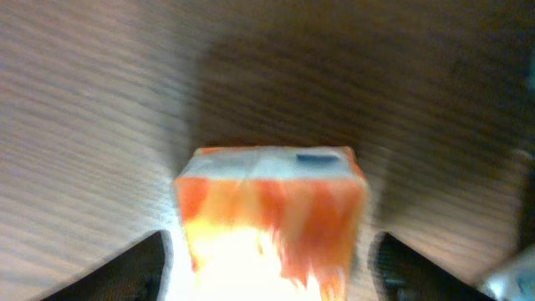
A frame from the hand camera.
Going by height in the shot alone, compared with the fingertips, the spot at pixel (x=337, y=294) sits lower.
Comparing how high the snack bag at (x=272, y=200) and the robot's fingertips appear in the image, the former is higher.
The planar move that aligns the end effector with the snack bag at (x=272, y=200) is 0.1 inches right and 1.1 inches up.
